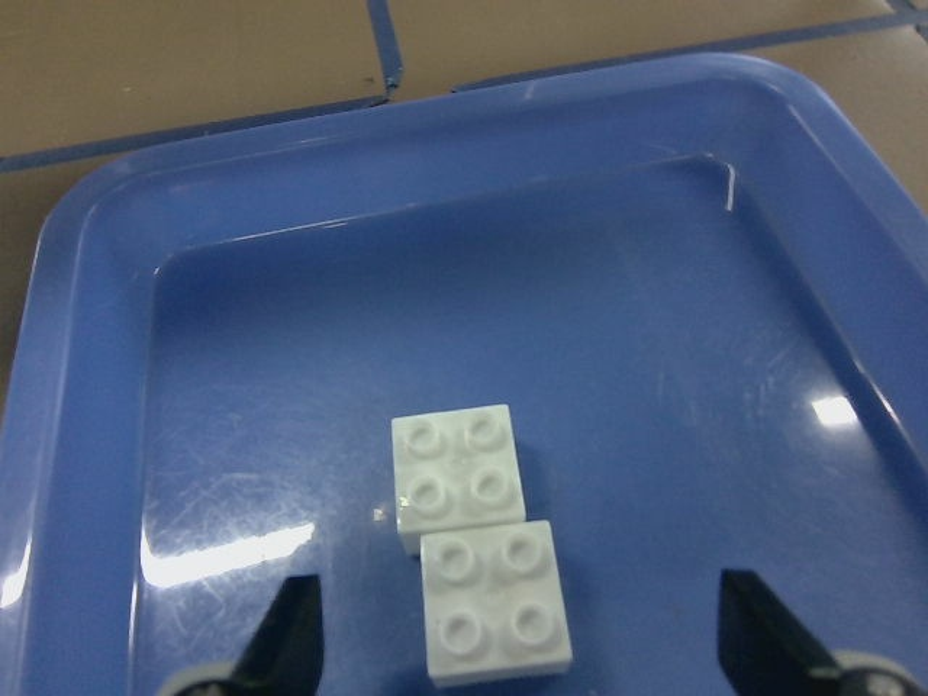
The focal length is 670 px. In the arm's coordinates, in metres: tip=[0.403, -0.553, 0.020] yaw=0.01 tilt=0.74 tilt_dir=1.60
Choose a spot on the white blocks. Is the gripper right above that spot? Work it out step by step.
White blocks: pixel (477, 544)
Spot straight below the gripper: (516, 590)
Gap right in the image ≈ -0.009 m
Gap up in the image ≈ 0.009 m
Image right, in the arm's axes = (cos(yaw), sin(yaw)) = (cos(0.01), sin(0.01)) = (1.000, 0.010)
Image up, in the arm's axes = (-sin(yaw), cos(yaw)) = (-0.010, 1.000)
Move = gap right × image right + gap up × image up = -0.009 × (1.000, 0.010) + 0.009 × (-0.010, 1.000) = (-0.009, 0.009) m
Target = tip + move = (0.403, -0.553) + (-0.009, 0.009) = (0.394, -0.544) m
Length of the move = √((-0.009)² + 0.009²) = 0.013 m
Lined up (within 0.02 m)? 0.013 < 0.02, so yes
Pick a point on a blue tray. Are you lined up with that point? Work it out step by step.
Blue tray: pixel (86, 292)
Spot straight below the gripper: (516, 590)
Gap right in the image ≈ -0.130 m
Gap up in the image ≈ 0.092 m
Image right, in the arm's axes = (cos(yaw), sin(yaw)) = (cos(0.01), sin(0.01)) = (1.000, 0.010)
Image up, in the arm's axes = (-sin(yaw), cos(yaw)) = (-0.010, 1.000)
Move = gap right × image right + gap up × image up = -0.130 × (1.000, 0.010) + 0.092 × (-0.010, 1.000) = (-0.131, 0.091) m
Target = tip + move = (0.403, -0.553) + (-0.131, 0.091) = (0.272, -0.462) m
Length of the move = √((-0.131)² + 0.091²) = 0.160 m
Lined up (within 0.02 m)? 0.160 ≥ 0.02, so no
